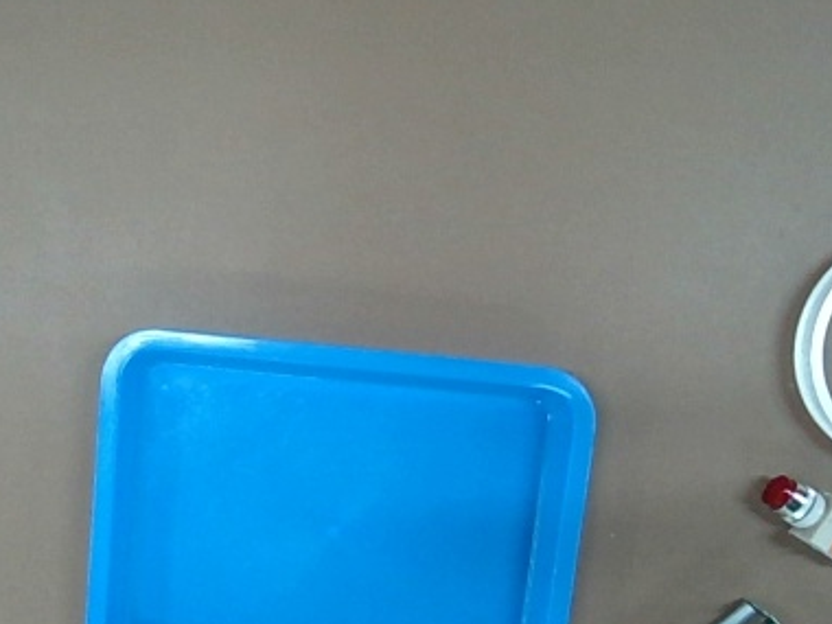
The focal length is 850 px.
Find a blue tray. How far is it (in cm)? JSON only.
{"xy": [336, 539], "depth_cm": 61.0}
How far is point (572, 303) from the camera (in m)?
0.59
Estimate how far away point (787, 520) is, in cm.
57.9
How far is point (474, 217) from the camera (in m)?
0.58
